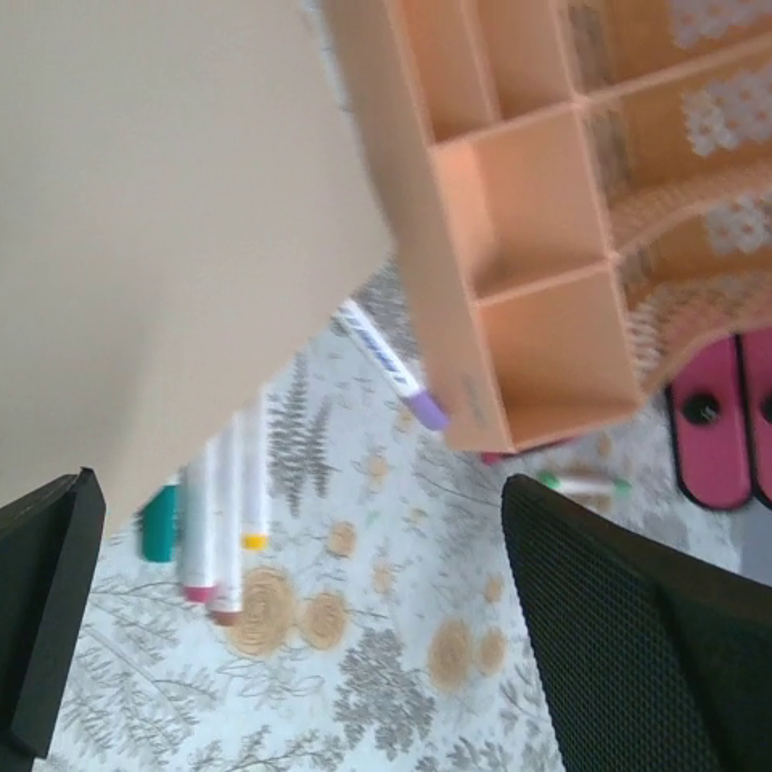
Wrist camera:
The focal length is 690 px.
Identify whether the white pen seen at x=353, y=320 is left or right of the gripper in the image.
right
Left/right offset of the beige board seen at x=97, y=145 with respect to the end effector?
left 68 mm
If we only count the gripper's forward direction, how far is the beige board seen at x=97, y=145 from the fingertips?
129 mm
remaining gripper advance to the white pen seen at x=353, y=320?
168 mm
